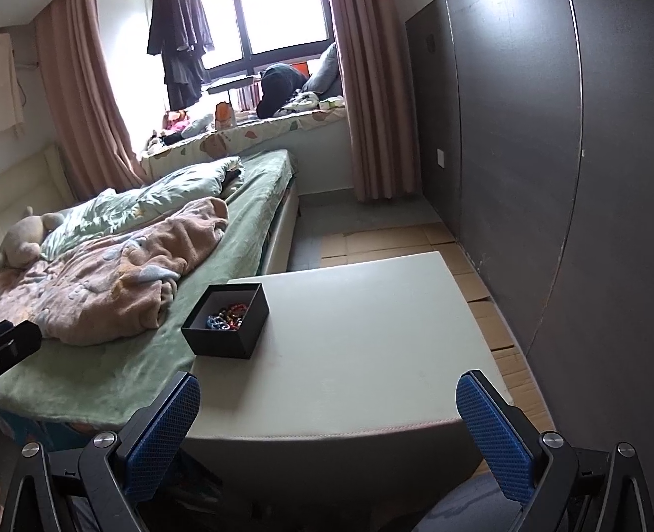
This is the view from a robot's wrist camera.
Along the camera's viewing axis, the surface at (x=344, y=338) is 441 millimeters out.
The picture puts the surface at (x=285, y=74) at a depth of 1934 millimeters.
Between the surface at (x=278, y=386) and the surface at (x=159, y=290), the one lying at greater depth is the surface at (x=159, y=290).
From the viewpoint of this photo, the surface at (x=299, y=495) is 438 millimeters away.
Along the camera's viewing axis, the surface at (x=471, y=459) is 350 millimeters out.
The surface at (x=244, y=445) lies at roughly 319 millimeters from the camera.
